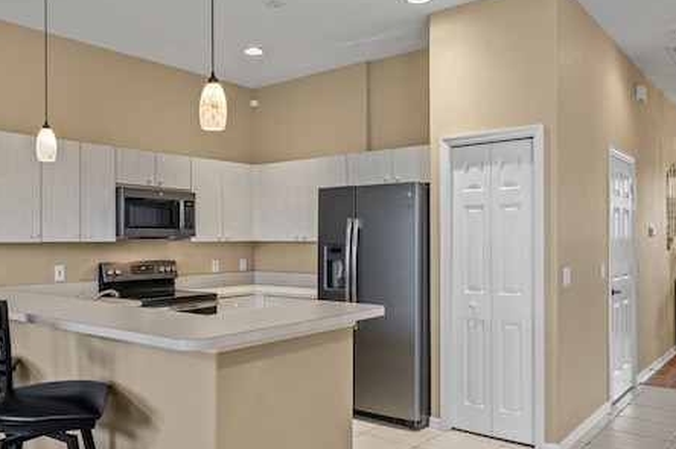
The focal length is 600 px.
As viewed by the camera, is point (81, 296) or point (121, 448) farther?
point (81, 296)

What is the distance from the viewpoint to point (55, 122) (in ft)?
14.8

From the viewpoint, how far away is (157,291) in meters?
5.00

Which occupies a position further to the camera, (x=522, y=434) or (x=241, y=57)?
(x=241, y=57)

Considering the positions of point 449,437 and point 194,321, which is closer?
point 194,321

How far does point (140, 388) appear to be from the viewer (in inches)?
88.7

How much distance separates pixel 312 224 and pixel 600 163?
2.38m

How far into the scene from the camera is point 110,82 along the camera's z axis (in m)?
4.92

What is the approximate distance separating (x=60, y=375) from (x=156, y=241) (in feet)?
8.62

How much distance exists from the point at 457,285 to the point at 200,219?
237 centimetres

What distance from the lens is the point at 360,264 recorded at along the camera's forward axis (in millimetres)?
4532

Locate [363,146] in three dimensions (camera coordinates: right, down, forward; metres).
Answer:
(0.22, -0.70, 5.51)

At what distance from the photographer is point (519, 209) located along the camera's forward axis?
4.04 meters

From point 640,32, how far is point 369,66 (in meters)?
2.14

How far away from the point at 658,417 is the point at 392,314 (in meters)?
2.22

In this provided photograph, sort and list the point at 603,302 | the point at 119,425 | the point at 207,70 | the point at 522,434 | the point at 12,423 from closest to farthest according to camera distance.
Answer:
the point at 12,423
the point at 119,425
the point at 522,434
the point at 603,302
the point at 207,70

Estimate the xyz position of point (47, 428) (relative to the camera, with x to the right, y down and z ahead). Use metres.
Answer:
(-1.01, 0.71, 1.99)

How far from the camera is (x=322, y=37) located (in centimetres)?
482

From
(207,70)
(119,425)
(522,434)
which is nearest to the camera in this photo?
(119,425)

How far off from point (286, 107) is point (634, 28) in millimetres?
3051

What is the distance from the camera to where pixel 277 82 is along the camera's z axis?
6.14m

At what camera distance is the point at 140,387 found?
2.26 metres

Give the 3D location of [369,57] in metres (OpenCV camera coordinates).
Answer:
(0.26, -1.47, 5.37)
